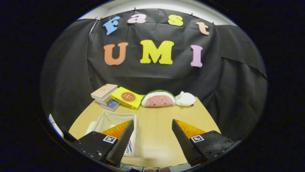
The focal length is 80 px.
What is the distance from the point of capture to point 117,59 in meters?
0.759

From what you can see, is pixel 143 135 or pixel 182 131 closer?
pixel 182 131

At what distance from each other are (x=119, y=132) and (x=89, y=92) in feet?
3.593

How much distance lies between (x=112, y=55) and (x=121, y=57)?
5.40 inches

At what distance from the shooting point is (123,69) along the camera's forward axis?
2.661 feet

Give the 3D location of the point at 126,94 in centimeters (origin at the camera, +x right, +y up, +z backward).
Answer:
(-25.7, -6.9, -66.3)

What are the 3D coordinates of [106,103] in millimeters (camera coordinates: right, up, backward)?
(-409, -152, -544)

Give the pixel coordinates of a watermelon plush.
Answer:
(158, 99)

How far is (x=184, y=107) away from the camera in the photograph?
644 mm

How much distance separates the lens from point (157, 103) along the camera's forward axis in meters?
0.619

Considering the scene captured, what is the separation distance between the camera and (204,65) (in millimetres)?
767

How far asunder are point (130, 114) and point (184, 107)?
48.5cm

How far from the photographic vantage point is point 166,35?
0.645 meters

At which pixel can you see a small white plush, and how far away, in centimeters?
(185, 98), 62.3 centimeters

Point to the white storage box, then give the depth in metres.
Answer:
(111, 119), 0.368 metres

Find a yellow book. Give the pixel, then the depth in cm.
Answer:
[127, 97], 63.6 cm

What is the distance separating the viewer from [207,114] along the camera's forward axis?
0.515 metres

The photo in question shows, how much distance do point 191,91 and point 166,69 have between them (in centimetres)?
46.2

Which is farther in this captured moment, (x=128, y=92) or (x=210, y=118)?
(x=128, y=92)

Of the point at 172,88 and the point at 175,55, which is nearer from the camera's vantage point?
the point at 175,55

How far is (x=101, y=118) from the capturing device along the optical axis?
0.991 feet

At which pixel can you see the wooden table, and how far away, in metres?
[157, 134], 0.385 metres
